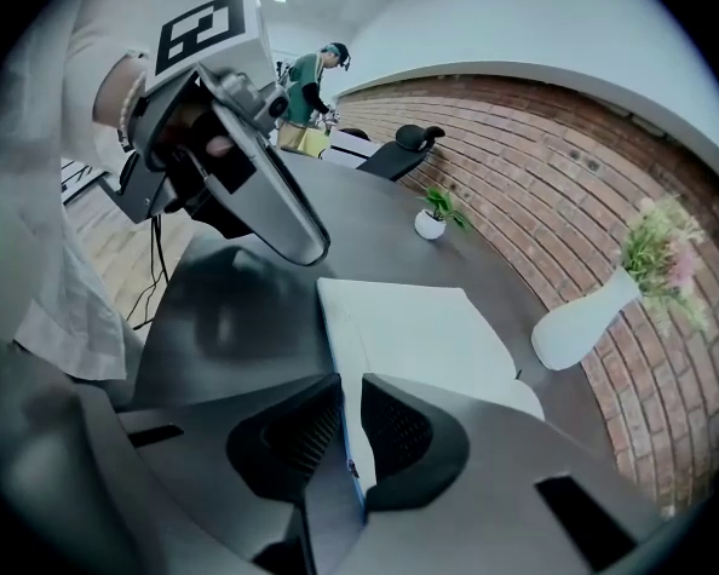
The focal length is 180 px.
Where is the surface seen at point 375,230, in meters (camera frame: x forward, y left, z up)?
(0.303, -0.028, 0.097)

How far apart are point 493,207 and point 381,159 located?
617 mm

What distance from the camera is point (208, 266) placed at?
0.142m

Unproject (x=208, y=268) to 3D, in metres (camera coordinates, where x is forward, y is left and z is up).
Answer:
(0.141, 0.141, 0.018)

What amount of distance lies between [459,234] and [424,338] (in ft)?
1.500

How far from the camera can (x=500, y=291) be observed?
34.6 centimetres

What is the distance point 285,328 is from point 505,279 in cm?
52.8

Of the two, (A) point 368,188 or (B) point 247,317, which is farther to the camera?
(A) point 368,188

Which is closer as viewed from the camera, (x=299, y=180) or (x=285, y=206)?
(x=285, y=206)

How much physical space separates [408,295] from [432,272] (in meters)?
0.094

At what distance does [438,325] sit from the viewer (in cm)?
19.2

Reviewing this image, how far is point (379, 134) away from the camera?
135.3 centimetres

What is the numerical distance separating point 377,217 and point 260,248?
238 millimetres

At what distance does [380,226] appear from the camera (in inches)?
12.56

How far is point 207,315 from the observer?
115 mm

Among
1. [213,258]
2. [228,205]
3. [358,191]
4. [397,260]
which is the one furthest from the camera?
[358,191]

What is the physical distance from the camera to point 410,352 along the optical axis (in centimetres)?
15.4

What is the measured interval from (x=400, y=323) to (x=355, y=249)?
11.7 cm

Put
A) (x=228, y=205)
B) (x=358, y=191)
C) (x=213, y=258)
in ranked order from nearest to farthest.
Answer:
(x=228, y=205)
(x=213, y=258)
(x=358, y=191)

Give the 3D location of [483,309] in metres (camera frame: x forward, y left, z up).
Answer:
(0.264, -0.201, -0.036)

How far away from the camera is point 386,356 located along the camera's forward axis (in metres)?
0.143

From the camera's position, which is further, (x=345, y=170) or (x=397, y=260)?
(x=345, y=170)

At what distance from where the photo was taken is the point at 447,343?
177mm
